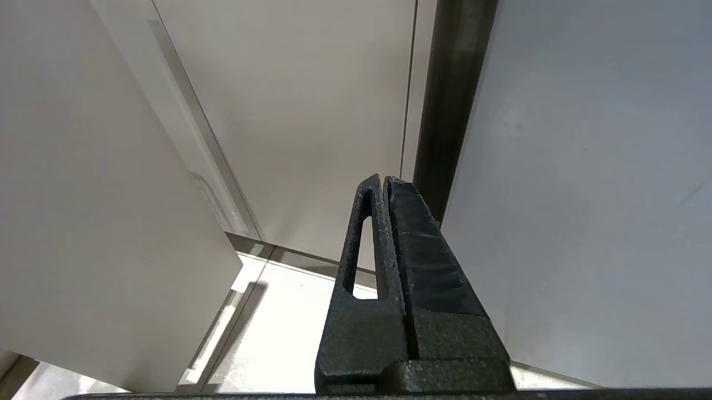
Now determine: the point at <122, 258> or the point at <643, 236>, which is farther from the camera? The point at <122, 258> is further away.
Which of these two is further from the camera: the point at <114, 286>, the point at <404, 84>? Probably the point at <114, 286>.
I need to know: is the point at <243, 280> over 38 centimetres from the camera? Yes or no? yes
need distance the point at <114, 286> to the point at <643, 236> I'd say 64.3 centimetres.
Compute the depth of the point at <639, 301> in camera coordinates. Maybe 44.4 centimetres.
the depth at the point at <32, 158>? Roughly 35.5 centimetres.
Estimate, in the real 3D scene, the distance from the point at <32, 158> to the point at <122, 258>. approx 18.4 centimetres
